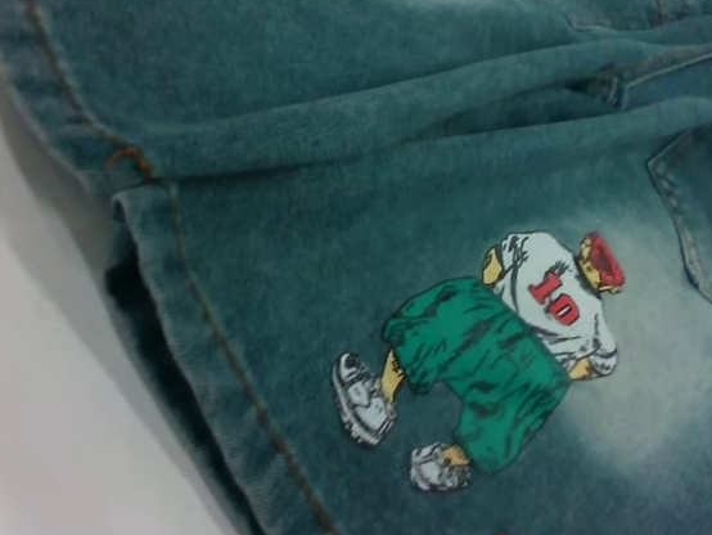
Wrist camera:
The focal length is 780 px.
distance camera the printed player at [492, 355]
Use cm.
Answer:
24.7
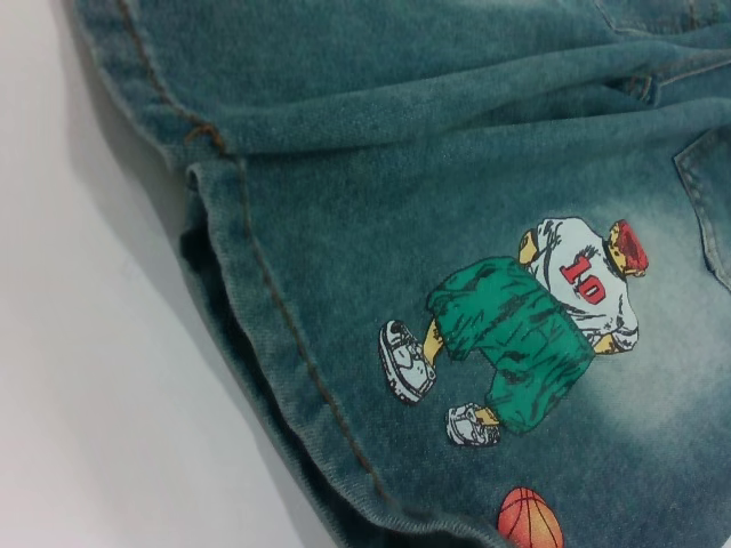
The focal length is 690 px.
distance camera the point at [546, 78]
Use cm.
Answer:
26.1
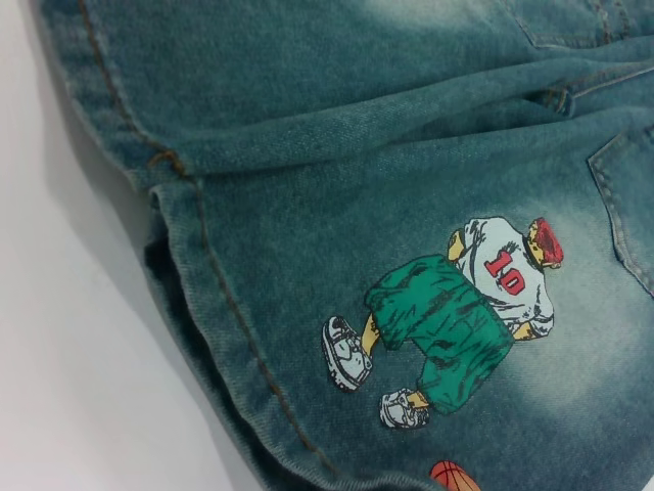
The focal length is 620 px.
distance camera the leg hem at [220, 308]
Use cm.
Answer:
18.6
